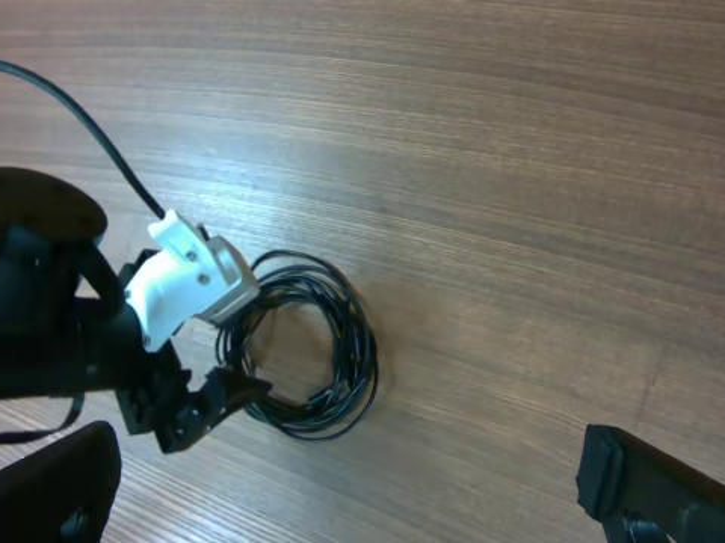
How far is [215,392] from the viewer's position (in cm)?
31.8

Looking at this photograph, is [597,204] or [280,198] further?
[280,198]

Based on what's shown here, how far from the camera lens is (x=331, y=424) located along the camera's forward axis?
40.6 centimetres

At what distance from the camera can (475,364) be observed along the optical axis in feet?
1.255

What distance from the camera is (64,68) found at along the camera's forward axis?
556 millimetres

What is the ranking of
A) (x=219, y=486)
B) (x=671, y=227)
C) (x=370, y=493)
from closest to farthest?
1. (x=671, y=227)
2. (x=370, y=493)
3. (x=219, y=486)

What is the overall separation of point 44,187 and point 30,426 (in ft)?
1.284

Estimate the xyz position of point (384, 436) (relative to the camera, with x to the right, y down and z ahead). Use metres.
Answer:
(0.018, 0.134, 0.397)

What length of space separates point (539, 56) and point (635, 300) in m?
0.207

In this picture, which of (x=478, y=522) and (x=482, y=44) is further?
(x=482, y=44)

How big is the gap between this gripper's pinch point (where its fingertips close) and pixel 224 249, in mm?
227

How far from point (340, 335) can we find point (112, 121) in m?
0.352

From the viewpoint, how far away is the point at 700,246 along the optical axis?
1.137 feet

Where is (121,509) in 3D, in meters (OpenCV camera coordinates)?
(-0.231, 0.228, 0.463)

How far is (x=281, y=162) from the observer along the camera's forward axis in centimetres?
45.5

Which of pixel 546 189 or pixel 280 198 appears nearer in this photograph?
pixel 546 189

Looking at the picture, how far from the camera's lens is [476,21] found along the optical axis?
415 millimetres

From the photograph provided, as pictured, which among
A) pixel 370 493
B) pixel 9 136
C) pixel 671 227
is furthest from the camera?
pixel 9 136

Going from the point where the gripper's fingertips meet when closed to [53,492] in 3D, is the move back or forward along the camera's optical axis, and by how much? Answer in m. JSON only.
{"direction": "back", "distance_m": 0.021}

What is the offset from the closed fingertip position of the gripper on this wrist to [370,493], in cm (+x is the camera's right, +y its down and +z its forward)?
(0.8, 14.5, 30.0)

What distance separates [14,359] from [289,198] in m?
0.256

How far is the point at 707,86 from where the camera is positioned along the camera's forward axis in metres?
0.357

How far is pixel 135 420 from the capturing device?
310 mm

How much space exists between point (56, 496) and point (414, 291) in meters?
0.341

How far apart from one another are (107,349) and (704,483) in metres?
0.293

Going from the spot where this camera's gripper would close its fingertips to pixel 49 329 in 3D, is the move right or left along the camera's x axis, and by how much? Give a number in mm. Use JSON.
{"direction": "left", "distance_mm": 162}

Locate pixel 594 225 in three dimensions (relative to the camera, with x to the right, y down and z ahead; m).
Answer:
(0.174, -0.035, 0.369)
